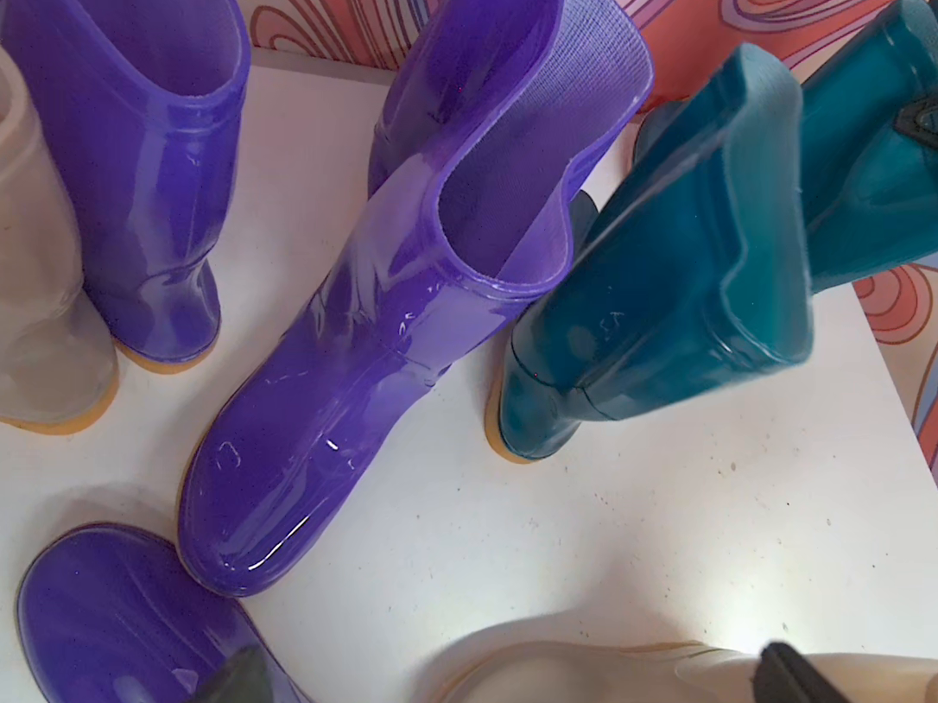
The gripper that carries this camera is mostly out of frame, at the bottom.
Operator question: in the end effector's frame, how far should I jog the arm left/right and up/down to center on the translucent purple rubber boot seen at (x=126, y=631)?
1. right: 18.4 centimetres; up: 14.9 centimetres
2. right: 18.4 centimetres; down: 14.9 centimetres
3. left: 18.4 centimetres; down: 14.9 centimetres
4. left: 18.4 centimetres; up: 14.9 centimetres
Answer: 3
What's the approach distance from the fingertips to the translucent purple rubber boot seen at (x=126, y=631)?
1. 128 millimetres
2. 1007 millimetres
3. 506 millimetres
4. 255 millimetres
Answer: 1
